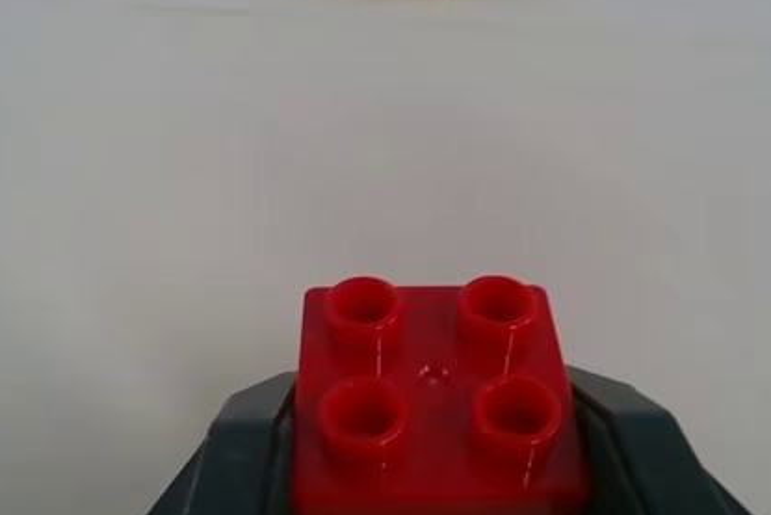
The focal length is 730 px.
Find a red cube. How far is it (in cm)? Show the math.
Position in the image: (439, 454)
Edge pixels: (294, 457), (580, 457)
Apparent size = 580 − 294 = 286 px
Physical size ≈ 3.0 cm
Depth = focal length × physical size ÷ apparent size = 730 × 3.0 ÷ 286 = 7.7 cm
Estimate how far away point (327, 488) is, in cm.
7.3
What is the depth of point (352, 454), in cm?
7.2
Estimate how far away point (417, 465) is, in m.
0.07
